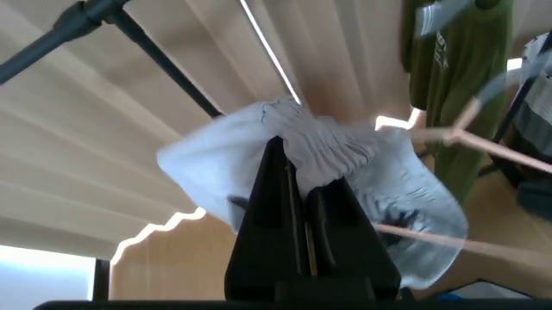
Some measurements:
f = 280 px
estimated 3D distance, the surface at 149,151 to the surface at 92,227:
65 centimetres.
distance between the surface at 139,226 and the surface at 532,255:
170 centimetres.
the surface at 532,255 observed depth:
96 centimetres.
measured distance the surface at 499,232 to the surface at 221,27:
118 centimetres.
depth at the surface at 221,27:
73 centimetres.
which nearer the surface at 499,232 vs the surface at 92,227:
The surface at 499,232.
